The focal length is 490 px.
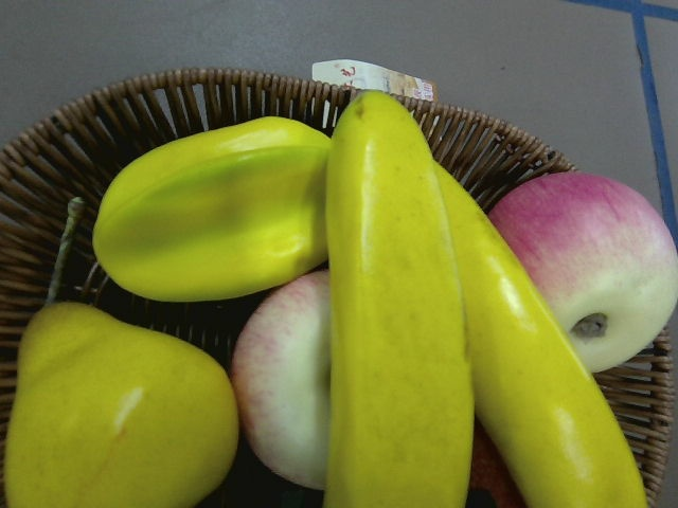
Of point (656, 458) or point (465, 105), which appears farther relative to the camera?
point (465, 105)

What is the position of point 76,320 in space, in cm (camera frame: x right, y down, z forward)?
(-8.8, 2.3, 16.4)

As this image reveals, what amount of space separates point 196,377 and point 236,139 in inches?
3.18

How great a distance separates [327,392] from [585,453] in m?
0.077

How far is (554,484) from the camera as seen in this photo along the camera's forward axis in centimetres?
14.1

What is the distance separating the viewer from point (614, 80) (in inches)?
12.41

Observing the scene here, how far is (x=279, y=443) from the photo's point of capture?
15.5 cm

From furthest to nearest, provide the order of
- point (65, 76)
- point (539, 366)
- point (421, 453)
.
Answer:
point (65, 76)
point (539, 366)
point (421, 453)

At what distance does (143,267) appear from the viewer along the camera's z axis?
0.163 metres

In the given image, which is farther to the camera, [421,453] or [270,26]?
[270,26]

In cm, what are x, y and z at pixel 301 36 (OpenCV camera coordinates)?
(-2.1, -11.7, 26.5)

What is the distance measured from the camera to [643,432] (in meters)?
0.227

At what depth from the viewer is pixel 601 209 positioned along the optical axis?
0.602 feet

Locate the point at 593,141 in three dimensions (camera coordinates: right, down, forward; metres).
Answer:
(0.156, -0.068, 0.301)

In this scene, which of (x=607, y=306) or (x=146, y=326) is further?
(x=146, y=326)

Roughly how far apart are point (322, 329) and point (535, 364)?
0.066m

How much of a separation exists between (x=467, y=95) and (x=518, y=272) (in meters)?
0.160

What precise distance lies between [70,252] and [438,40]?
226 mm

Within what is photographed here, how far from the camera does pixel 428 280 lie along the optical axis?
13.2cm

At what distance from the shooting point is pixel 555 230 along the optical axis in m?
0.184

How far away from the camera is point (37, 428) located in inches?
5.24

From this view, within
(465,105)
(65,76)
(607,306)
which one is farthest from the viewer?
(465,105)
